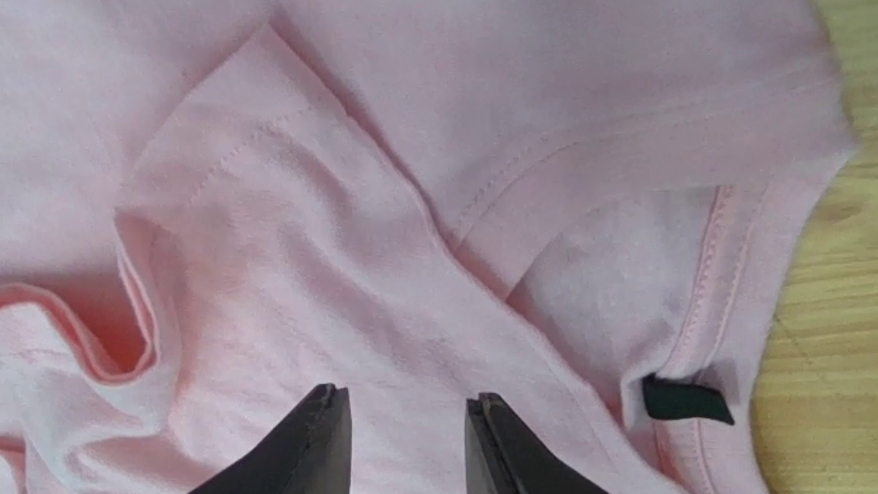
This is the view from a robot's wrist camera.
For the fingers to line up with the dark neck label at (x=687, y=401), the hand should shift 6.9 centimeters right.
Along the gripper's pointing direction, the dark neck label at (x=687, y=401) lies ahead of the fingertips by 2.7 centimeters.
